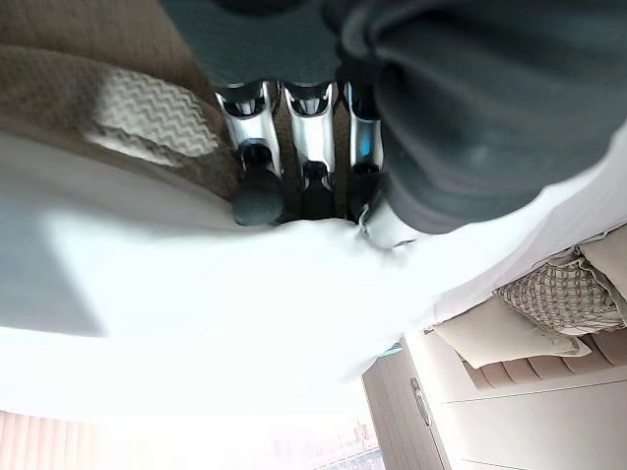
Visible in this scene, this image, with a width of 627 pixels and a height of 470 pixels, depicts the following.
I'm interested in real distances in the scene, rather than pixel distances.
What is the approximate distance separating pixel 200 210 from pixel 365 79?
0.257ft

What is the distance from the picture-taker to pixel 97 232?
10.9cm

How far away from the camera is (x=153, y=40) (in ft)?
0.403

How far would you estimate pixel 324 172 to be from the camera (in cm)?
13.7

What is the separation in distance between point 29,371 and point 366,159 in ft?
0.681

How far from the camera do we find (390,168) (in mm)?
82

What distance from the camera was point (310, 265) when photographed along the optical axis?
131 mm

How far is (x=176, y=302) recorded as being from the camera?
0.424 ft

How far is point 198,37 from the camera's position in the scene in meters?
0.072

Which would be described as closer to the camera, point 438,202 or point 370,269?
point 438,202

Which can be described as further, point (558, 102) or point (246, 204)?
point (246, 204)

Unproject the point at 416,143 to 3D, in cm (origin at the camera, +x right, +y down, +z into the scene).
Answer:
(2.2, -1.9, 6.5)

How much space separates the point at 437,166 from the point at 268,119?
7.0cm

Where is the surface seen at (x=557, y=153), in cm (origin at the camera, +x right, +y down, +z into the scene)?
(4.8, -1.6, 6.1)

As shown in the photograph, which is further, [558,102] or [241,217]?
[241,217]

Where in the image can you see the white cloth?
(243,294)

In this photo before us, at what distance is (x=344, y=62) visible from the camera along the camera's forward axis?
73mm
